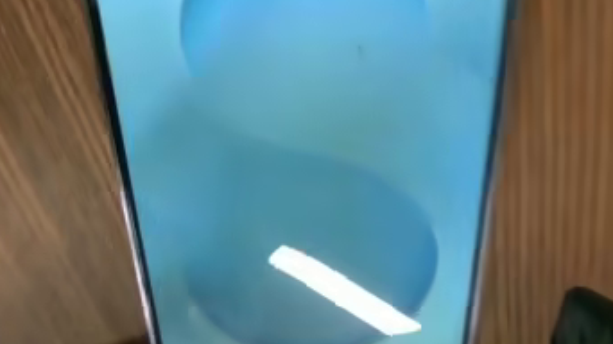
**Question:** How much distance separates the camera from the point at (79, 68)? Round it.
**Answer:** Approximately 11cm.

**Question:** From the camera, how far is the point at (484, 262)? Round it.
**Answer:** Roughly 14cm.

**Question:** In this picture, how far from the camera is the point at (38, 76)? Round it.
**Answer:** 11cm or so.

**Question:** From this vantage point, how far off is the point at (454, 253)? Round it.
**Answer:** Estimated at 13cm.

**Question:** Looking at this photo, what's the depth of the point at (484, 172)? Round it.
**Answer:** Depth: 12cm.

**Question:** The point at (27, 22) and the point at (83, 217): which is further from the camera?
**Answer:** I'd go with the point at (83, 217).

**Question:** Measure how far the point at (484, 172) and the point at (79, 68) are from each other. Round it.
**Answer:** Estimated: 8cm.

